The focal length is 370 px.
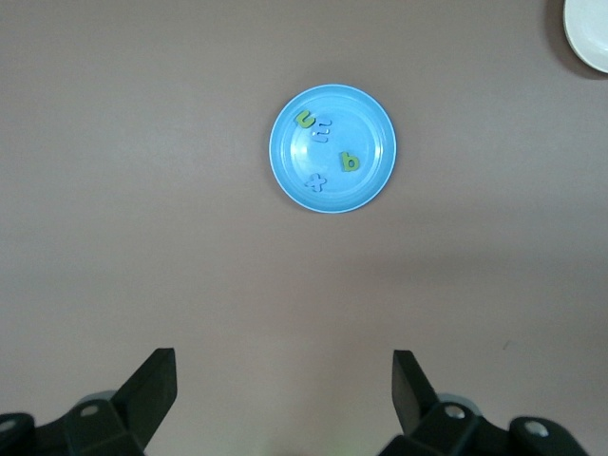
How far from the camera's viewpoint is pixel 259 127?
60.1 centimetres

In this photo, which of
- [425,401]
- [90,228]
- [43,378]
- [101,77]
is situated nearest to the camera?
[425,401]

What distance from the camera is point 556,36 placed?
56.9 cm

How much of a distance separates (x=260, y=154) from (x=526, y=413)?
2.197ft

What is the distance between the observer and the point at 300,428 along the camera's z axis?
68.5cm

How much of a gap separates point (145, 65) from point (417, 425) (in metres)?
0.650

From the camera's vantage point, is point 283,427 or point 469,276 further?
point 283,427

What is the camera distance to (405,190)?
0.612 m

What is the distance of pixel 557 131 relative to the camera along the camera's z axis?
59.1 centimetres

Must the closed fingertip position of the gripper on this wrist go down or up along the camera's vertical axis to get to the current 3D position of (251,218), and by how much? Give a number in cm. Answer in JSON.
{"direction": "up", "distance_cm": 8.6}

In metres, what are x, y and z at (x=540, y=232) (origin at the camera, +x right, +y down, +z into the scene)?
(0.394, 0.000, 0.618)

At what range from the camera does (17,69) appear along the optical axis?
1.950 feet

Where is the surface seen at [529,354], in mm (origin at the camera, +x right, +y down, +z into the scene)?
(398, 220, 653)

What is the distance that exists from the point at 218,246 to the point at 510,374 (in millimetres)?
571

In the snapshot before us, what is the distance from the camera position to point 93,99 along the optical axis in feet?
1.966

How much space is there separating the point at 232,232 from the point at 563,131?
22.40 inches

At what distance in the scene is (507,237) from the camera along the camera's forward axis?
62.1cm

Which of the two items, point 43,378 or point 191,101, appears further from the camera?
point 43,378

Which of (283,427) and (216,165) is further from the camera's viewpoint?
(283,427)

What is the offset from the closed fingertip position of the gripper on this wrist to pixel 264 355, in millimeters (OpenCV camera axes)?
(-66, 161, 499)

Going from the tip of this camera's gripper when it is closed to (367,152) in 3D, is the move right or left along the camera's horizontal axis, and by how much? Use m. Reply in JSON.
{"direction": "right", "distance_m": 0.108}

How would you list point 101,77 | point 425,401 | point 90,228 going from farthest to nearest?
point 90,228, point 101,77, point 425,401

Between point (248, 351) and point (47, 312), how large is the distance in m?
0.371

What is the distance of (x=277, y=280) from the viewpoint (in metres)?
0.641

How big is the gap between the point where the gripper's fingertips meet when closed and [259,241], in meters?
0.474

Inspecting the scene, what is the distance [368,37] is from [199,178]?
1.160 feet

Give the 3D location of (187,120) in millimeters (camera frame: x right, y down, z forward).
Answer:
(-196, -184, 602)
